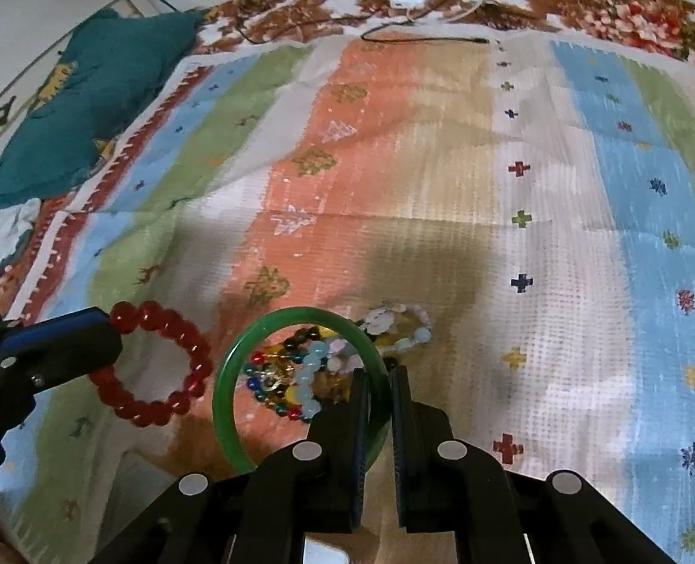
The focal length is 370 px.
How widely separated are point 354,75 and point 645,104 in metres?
0.39

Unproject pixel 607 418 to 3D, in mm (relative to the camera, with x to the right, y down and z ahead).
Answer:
(158, 84, 172)

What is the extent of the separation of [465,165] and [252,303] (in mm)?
218

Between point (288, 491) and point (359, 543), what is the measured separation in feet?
0.51

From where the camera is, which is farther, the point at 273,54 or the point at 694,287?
the point at 273,54

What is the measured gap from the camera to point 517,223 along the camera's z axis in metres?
0.26

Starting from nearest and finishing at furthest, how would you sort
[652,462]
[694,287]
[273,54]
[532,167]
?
[652,462] < [694,287] < [532,167] < [273,54]

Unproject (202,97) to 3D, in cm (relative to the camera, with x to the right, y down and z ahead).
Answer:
(-25.1, -31.0, 52.9)

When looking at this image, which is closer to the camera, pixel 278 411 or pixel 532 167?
pixel 278 411

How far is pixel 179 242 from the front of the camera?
33.9 cm

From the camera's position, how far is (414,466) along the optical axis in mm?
72

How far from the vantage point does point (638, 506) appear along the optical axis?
135mm

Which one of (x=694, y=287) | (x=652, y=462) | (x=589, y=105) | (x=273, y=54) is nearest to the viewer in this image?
(x=652, y=462)

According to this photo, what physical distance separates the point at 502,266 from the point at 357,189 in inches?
5.63

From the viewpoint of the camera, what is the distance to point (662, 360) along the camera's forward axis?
0.18 m

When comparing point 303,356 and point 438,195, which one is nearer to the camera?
point 303,356

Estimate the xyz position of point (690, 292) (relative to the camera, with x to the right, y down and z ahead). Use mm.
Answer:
(262, 5, 190)

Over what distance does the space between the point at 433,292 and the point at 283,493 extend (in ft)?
0.67

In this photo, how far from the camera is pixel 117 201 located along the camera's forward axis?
0.43 m

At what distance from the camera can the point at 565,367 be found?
0.20 metres

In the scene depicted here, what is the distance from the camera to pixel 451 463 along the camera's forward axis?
2.76 inches

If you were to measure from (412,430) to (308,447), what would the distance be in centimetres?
2.6

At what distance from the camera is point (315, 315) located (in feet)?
0.44
